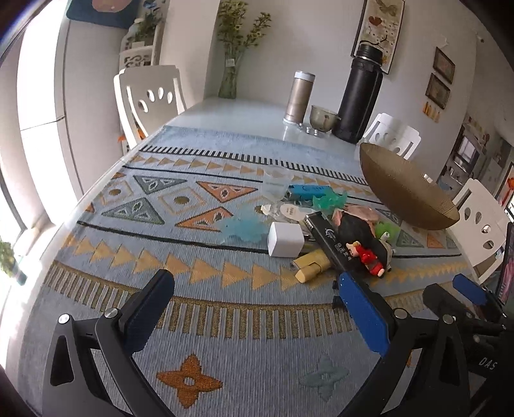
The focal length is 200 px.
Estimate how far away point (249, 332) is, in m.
0.129
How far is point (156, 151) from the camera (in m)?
0.310
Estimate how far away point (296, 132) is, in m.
0.539
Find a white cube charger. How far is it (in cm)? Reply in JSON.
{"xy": [286, 239], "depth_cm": 17.6}
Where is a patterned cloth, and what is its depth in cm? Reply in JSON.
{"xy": [245, 339], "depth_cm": 12.4}
